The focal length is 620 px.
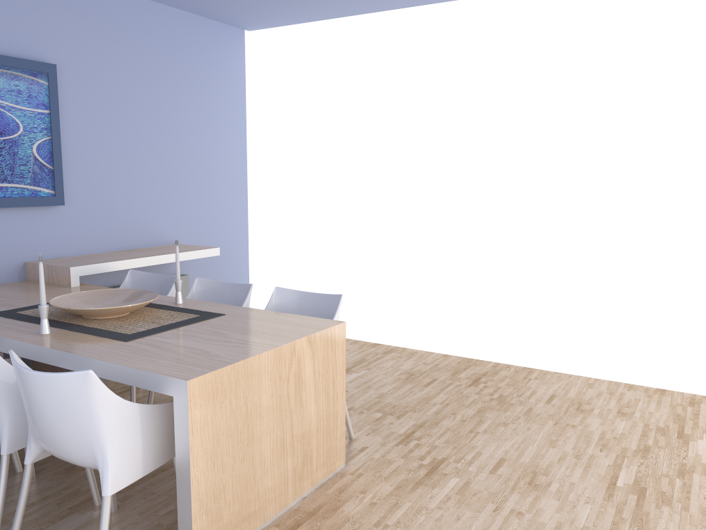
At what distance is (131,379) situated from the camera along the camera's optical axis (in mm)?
2184

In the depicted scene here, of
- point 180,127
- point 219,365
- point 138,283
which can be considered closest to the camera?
point 219,365

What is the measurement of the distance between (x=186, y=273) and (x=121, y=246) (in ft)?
2.28

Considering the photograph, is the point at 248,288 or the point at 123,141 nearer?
the point at 248,288

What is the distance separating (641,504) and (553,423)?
89 cm

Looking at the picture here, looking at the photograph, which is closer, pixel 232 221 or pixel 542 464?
pixel 542 464

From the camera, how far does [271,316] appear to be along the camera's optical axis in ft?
9.81

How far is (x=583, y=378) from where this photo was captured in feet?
14.2

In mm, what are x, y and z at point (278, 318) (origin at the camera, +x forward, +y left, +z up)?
(2947, 354, -256)

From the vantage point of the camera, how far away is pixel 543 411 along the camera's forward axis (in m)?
3.71

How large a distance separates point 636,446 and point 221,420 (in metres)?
2.25

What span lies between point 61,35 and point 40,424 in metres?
2.99

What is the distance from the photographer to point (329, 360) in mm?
2793

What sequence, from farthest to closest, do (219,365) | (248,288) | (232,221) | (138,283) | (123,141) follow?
(232,221)
(123,141)
(138,283)
(248,288)
(219,365)

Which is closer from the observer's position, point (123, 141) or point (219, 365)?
point (219, 365)

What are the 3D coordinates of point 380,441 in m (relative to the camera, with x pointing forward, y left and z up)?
(3.28, -0.15, -0.94)

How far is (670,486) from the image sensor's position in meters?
2.81

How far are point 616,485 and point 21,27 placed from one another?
13.8 ft

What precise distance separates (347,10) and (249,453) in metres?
3.74

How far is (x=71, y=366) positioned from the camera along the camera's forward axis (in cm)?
236

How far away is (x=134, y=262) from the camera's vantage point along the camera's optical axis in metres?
4.14

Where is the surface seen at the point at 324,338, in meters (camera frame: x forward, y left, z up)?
(2.74, 0.13, -0.33)

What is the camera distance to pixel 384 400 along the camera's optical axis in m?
3.89
